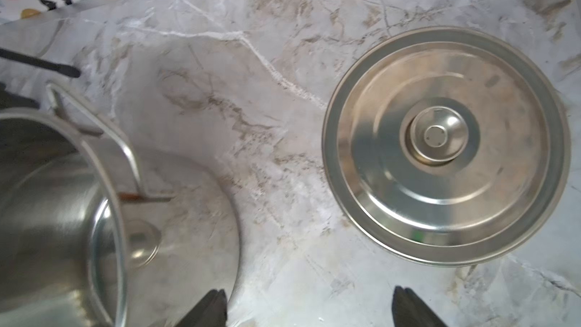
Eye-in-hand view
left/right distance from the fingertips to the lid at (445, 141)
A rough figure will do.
6 inches right

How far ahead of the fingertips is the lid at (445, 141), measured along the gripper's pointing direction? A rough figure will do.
8 inches

